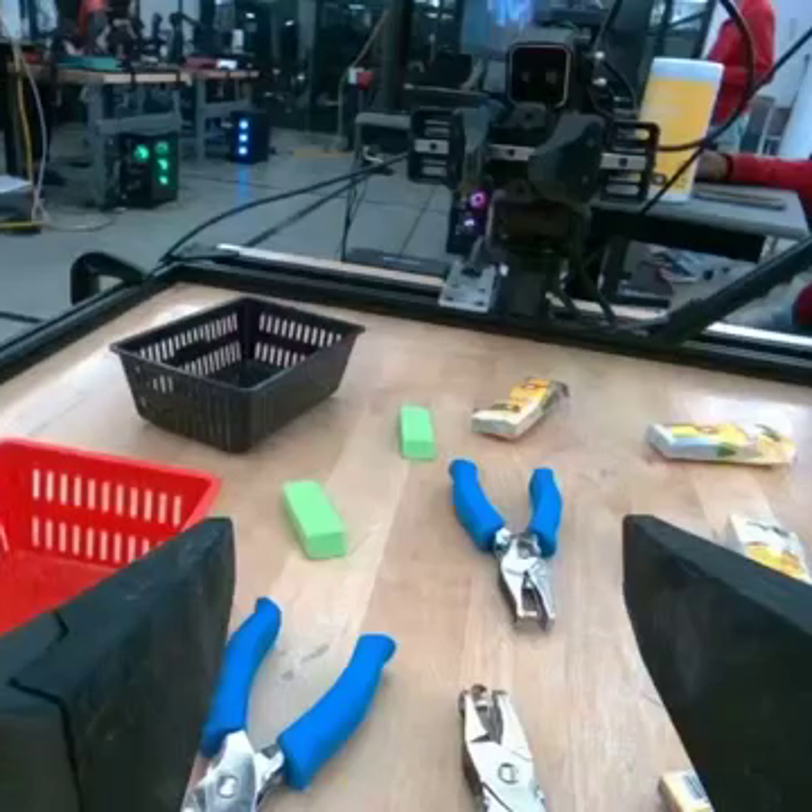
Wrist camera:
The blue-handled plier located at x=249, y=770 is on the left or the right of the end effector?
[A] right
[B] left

B

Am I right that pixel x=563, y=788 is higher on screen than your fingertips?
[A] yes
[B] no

B

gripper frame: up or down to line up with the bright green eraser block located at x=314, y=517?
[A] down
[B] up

A

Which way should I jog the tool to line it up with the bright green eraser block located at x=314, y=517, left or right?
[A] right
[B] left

B

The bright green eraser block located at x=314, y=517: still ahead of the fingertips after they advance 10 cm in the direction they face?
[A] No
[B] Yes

B

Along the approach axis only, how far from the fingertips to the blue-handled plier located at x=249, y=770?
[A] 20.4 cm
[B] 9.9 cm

B

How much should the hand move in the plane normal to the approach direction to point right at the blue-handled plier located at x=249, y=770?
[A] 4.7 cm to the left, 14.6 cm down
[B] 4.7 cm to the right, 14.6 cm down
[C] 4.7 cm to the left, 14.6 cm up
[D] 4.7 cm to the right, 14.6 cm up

A

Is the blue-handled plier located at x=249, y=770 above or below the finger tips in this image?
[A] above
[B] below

B

